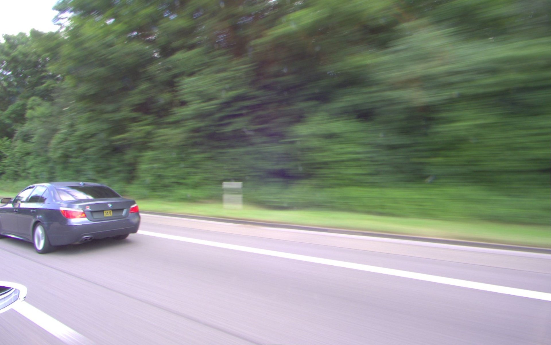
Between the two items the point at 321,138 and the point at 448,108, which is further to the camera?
the point at 321,138

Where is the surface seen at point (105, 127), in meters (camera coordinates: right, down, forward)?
(-10.67, -3.05, 17.66)

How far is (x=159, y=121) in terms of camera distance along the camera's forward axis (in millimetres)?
18263

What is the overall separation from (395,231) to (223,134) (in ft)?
32.3

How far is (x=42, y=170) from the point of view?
27071 mm

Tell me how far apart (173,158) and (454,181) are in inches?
547

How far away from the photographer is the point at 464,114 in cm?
936

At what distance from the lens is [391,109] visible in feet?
33.2

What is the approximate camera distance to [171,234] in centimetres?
789

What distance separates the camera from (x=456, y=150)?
9311 mm

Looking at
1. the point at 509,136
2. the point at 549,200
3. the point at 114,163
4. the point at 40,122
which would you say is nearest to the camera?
the point at 549,200

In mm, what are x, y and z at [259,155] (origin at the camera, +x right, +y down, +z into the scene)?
(-831, -1101, 14190)

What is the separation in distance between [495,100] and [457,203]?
3.30 meters

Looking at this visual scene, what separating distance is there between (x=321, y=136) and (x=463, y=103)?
5.08 m

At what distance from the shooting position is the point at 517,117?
910 centimetres

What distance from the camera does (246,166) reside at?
14603 mm

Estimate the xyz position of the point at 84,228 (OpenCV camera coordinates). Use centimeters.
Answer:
(-346, 89, 509)

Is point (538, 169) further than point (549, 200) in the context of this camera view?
Yes

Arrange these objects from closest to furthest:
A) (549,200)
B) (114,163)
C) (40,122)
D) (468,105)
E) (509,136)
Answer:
(549,200)
(509,136)
(468,105)
(114,163)
(40,122)

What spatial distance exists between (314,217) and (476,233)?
441cm

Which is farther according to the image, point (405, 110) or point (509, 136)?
point (405, 110)

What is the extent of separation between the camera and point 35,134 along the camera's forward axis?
3081 centimetres

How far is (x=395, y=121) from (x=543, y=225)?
5.13 metres
